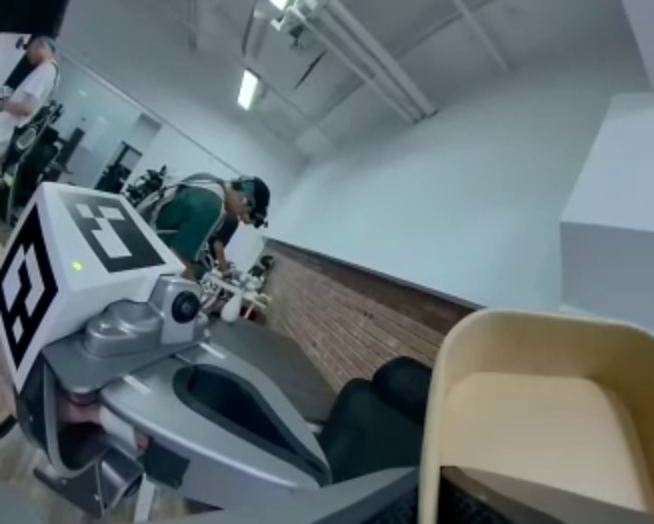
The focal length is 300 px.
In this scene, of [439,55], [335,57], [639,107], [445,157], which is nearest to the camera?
[639,107]

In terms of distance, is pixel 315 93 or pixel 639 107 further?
pixel 315 93

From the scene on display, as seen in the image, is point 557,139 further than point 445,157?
No

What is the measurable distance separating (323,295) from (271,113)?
3577 millimetres

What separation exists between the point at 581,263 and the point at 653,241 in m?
0.171

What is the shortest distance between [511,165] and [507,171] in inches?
1.41

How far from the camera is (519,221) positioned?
907 mm

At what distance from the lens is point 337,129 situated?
13.536 ft

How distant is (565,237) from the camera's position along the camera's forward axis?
1.732 ft

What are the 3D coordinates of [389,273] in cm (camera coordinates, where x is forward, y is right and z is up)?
(143.6, 29.0, -4.8)

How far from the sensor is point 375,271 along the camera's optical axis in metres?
1.592

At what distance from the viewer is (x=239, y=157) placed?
515.8cm

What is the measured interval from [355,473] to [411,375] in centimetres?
35.4

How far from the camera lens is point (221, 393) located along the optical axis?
0.157 m

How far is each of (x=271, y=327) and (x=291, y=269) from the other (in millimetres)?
701

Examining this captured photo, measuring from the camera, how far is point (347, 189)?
281.2 centimetres

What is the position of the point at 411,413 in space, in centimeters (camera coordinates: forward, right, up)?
(82.8, 23.8, -46.4)

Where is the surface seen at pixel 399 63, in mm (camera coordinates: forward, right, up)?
(2421, 492, 1723)

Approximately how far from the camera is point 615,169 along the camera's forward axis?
0.473 m

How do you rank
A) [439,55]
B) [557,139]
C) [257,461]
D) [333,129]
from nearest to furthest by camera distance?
[257,461]
[557,139]
[439,55]
[333,129]

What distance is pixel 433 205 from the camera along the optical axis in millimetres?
1449

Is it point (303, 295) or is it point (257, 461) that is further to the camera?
point (303, 295)

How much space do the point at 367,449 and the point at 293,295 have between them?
2172mm
